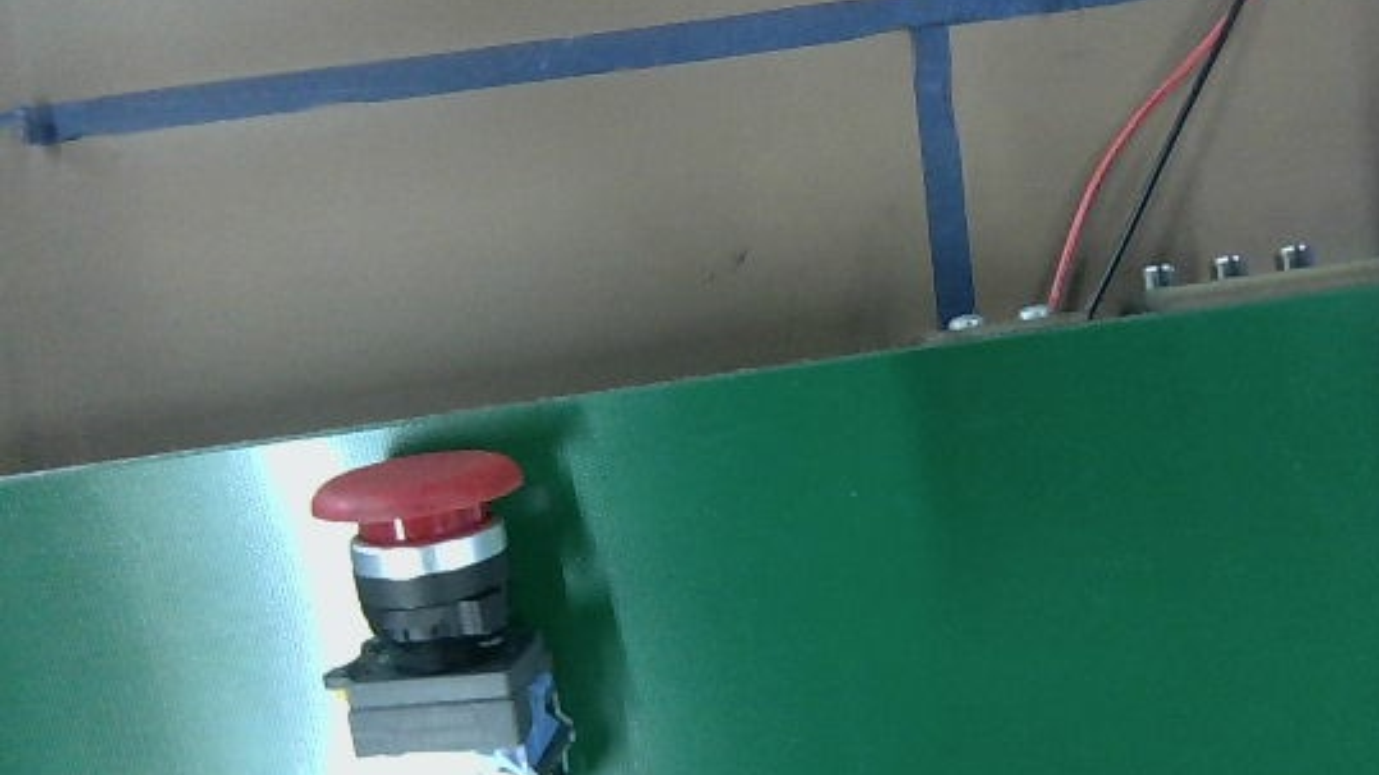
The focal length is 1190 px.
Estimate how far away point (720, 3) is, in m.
0.309
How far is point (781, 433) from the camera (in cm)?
24.9
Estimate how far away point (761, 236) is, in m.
0.314
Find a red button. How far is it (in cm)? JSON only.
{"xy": [423, 497], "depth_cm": 23.0}
